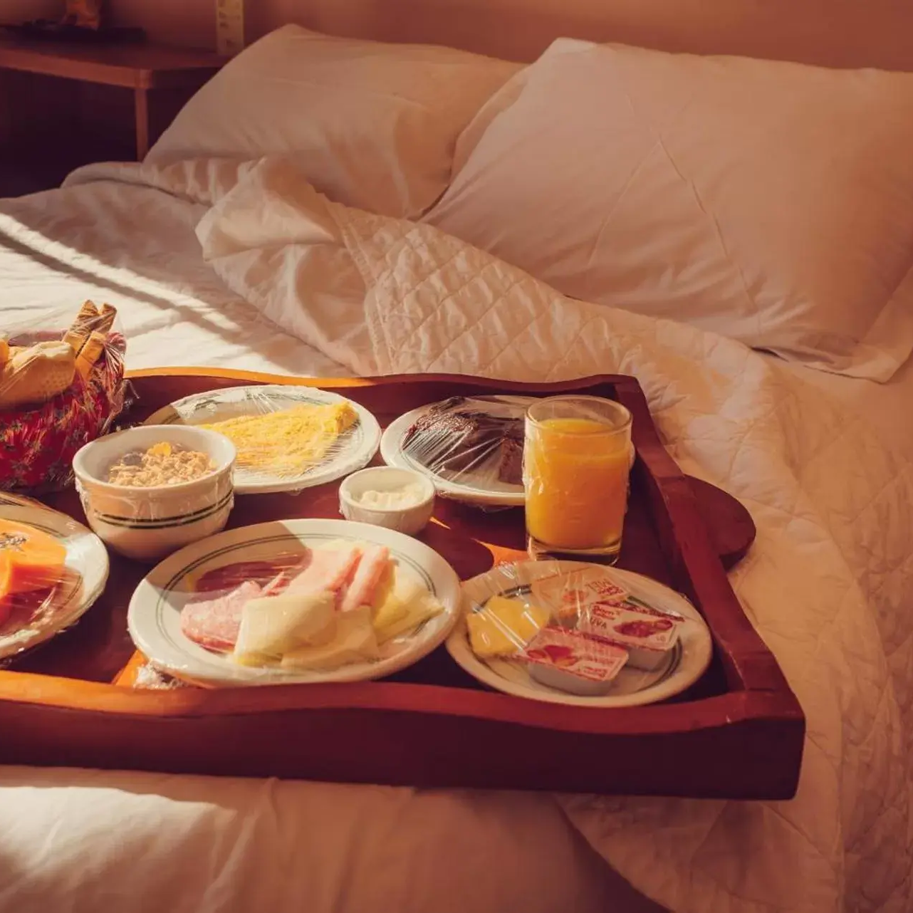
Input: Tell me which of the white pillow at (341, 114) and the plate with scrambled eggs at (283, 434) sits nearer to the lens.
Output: The plate with scrambled eggs
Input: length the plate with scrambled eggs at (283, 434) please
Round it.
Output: Roughly 7 in
